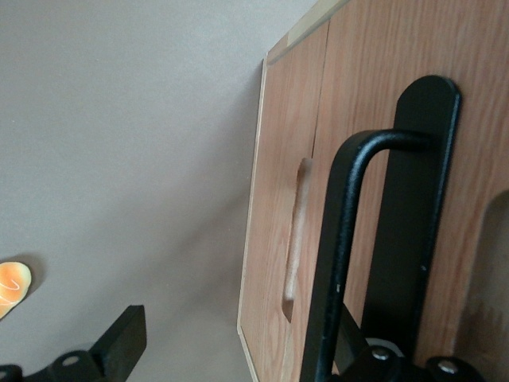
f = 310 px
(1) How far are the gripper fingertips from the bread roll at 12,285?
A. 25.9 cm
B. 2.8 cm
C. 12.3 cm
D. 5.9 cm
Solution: A.
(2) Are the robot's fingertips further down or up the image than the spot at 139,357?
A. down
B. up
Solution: B.
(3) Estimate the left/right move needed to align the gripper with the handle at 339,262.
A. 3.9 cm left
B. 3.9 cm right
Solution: B.
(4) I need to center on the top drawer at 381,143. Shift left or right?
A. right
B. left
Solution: A.
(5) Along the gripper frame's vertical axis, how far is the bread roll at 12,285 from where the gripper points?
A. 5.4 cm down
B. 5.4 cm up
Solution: A.
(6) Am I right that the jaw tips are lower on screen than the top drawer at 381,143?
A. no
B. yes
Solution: B.
